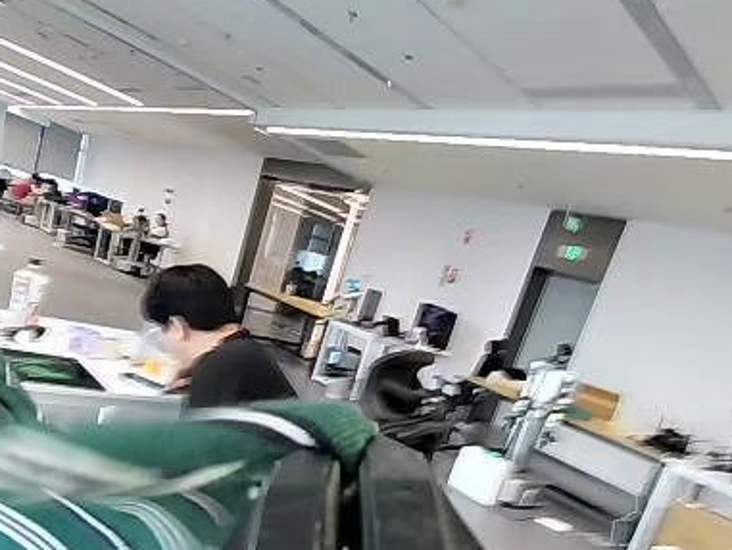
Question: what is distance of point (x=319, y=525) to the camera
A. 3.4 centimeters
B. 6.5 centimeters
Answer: B

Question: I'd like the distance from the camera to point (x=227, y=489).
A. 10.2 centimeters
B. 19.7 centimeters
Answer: A

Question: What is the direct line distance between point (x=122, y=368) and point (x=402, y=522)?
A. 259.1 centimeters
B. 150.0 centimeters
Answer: B

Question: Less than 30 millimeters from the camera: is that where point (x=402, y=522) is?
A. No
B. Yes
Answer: A

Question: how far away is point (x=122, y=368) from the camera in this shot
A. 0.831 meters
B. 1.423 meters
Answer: B

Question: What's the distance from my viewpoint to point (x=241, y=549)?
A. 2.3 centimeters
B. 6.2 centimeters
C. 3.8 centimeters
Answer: B

